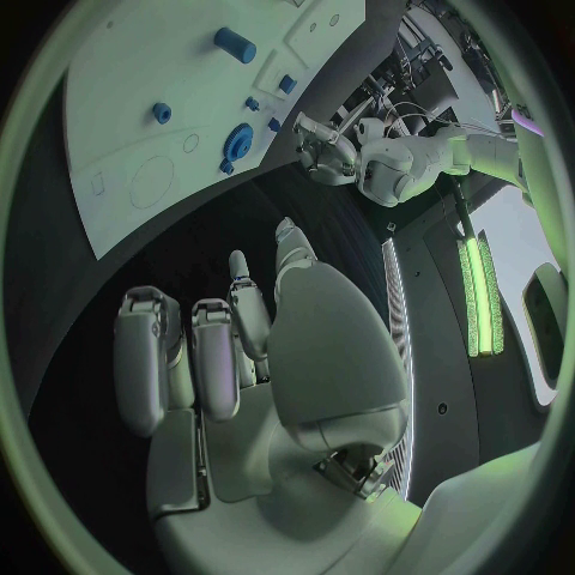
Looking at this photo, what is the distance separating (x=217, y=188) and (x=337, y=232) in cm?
132.6

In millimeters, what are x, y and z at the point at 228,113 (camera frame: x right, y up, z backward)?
(-75, 191, -165)

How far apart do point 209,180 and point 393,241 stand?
3123 millimetres

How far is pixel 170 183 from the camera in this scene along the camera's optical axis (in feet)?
0.567

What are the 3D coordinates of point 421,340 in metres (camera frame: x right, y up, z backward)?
(1.316, -0.410, -1.175)

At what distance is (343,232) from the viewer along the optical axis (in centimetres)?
155.8

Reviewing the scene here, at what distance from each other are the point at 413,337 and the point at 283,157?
66.00 inches

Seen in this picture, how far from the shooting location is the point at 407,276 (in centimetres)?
177.3

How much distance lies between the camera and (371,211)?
239.5 centimetres

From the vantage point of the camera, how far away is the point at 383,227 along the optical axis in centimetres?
242.9

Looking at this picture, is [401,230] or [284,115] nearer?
[284,115]

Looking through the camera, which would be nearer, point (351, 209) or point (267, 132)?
point (267, 132)

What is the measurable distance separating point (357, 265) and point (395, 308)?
0.721 metres

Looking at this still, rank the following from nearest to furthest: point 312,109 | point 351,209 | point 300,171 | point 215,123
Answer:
point 215,123, point 312,109, point 300,171, point 351,209

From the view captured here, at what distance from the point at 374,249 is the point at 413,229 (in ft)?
3.067

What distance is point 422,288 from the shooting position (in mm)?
1483

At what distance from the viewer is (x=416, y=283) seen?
1.594 m

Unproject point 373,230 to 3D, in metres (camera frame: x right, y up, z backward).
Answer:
(1.560, 0.787, -2.480)

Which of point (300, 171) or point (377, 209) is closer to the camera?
point (300, 171)

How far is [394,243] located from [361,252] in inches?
50.38

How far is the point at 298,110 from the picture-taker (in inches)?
12.16

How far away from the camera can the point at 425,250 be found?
1732 mm

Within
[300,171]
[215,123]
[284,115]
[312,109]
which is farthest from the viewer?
[300,171]
